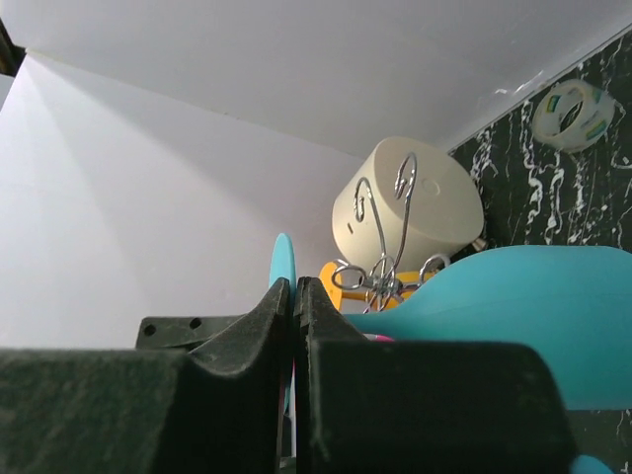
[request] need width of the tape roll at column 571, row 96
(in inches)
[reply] about 4.1 inches
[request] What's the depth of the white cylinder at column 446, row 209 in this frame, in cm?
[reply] about 68.0 centimetres
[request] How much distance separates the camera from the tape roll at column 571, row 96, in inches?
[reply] about 22.8 inches
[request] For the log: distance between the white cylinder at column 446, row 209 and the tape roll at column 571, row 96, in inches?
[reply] about 9.7 inches
